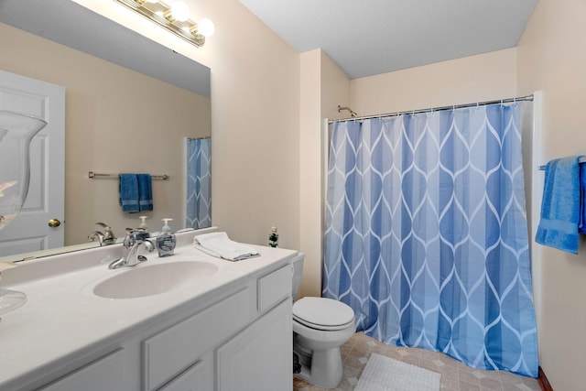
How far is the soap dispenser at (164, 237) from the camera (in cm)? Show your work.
Edge pixels: (166, 218), (166, 256)
True span ~ 17.4 cm
Apparent span = 256 - 218 = 38 px
Focal length ~ 270 px
Distance = focal length * true span / apparent span = 270 * 17.4 / 38 = 123.6 cm
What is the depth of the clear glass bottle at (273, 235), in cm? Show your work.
Edge pixels: (273, 226), (273, 247)
True span ~ 14.4 cm
Apparent span = 247 - 226 = 21 px
Distance = focal length * true span / apparent span = 270 * 14.4 / 21 = 185.1 cm
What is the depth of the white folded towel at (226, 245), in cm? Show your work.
Edge pixels: (196, 235), (257, 256)
True span ~ 30.9 cm
Apparent span = sqrt((257 - 196)**2 + (256 - 235)**2) = 65 px
Distance = focal length * true span / apparent span = 270 * 30.9 / 65 = 128.4 cm
